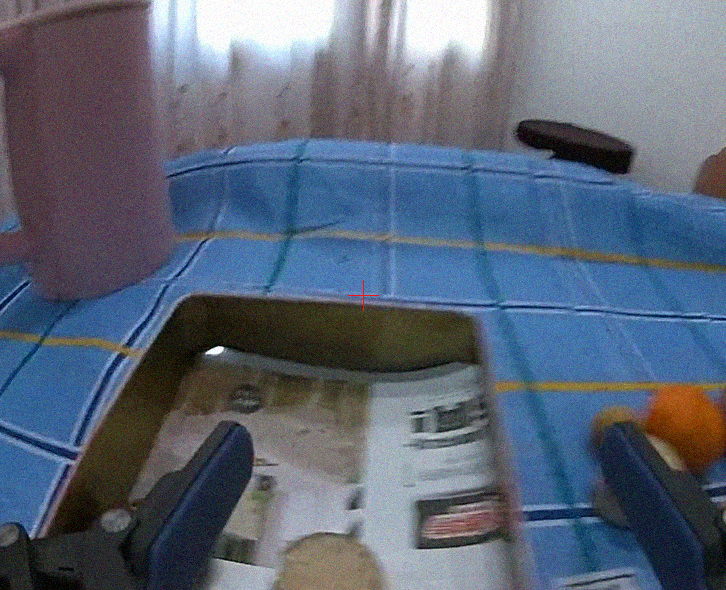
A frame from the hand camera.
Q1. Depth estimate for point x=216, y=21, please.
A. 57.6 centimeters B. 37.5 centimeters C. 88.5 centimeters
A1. C. 88.5 centimeters

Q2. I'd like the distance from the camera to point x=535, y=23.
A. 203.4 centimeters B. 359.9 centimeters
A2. A. 203.4 centimeters

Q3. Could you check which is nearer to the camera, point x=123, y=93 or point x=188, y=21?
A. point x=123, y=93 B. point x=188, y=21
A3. A. point x=123, y=93

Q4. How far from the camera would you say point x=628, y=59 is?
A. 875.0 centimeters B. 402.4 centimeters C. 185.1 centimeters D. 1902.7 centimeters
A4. C. 185.1 centimeters

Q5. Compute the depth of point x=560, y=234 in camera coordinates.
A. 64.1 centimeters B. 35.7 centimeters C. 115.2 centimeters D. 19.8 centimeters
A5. B. 35.7 centimeters

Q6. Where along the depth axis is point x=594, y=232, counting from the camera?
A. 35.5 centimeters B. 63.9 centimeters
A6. A. 35.5 centimeters

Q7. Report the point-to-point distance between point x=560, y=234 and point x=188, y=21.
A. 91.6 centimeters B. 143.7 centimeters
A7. A. 91.6 centimeters

